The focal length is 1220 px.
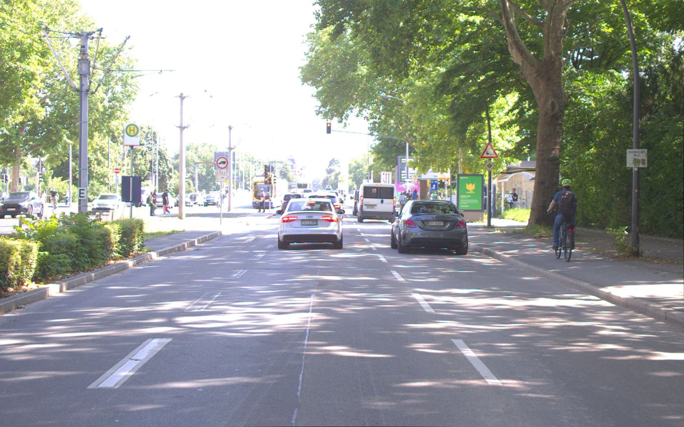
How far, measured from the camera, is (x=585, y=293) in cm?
2066

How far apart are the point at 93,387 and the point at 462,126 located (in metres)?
45.8

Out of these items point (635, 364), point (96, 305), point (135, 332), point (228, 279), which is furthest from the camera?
point (228, 279)

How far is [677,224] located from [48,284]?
22744 mm

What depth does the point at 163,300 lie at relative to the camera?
58.8ft

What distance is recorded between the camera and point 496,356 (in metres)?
11.8

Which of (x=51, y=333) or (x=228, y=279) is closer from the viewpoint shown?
(x=51, y=333)

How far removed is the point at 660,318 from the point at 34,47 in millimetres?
52391

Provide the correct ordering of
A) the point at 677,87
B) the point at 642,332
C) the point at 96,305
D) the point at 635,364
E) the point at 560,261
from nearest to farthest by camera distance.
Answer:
1. the point at 635,364
2. the point at 642,332
3. the point at 96,305
4. the point at 560,261
5. the point at 677,87

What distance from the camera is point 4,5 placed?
199 feet

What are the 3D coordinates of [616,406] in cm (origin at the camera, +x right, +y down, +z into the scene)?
(208, 148, 920)

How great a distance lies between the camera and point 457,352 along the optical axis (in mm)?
11969

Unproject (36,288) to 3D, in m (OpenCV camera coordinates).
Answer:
(-4.76, 1.23, 19.17)

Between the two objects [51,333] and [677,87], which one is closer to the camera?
[51,333]

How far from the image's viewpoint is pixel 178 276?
77.1 feet

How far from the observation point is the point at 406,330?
13817 millimetres

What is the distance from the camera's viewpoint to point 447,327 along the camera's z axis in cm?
1429

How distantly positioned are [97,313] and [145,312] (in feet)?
2.08

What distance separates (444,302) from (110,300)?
4934 millimetres

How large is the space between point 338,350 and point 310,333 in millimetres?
1473

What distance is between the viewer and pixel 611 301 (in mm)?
19037

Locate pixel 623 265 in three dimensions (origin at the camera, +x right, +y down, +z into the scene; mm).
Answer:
(5990, 1190, 25718)

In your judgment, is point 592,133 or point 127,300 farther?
point 592,133
